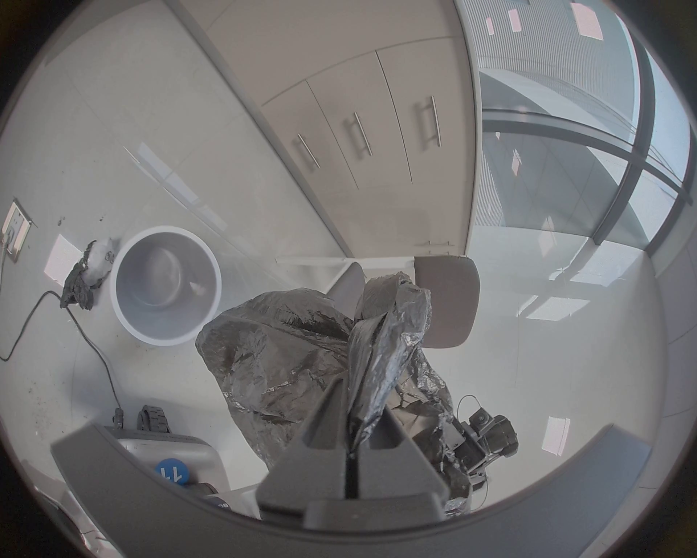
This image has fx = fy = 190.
Range to pixel (258, 174) (millimeters)?
Maybe 665 mm.
Range to pixel (192, 391) (millimeters)?
Maybe 483 mm.
Range to pixel (381, 172) (millimeters)?
Maybe 632 mm.
Range to pixel (349, 284) (millimeters)?
Maybe 518 mm.
